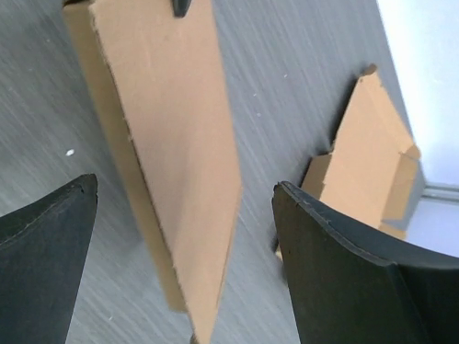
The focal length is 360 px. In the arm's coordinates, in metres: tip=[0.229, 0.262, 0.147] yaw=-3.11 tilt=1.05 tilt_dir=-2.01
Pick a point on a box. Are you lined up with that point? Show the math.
Box: pixel (170, 133)
Going straight down, the gripper lands at: (164, 182)
Offset right in the image ~ 0.008 m
Offset up in the image ~ 0.022 m
Image right, in the arm's axes = (cos(yaw), sin(yaw)) = (cos(-3.11), sin(-3.11)) = (-1.000, -0.032)
Image up, in the arm's axes = (-sin(yaw), cos(yaw)) = (0.032, -1.000)
Move = offset right * image right + offset up * image up = 0.008 * (-1.000, -0.032) + 0.022 * (0.032, -1.000) = (-0.007, -0.022) m
Target = tip + move = (0.229, 0.262) + (-0.007, -0.022) = (0.222, 0.240) m
Length of the move = sqrt((-0.007)**2 + (-0.022)**2) = 0.023 m
Lined up (within 0.02 m)? 0.023 >= 0.02, so no
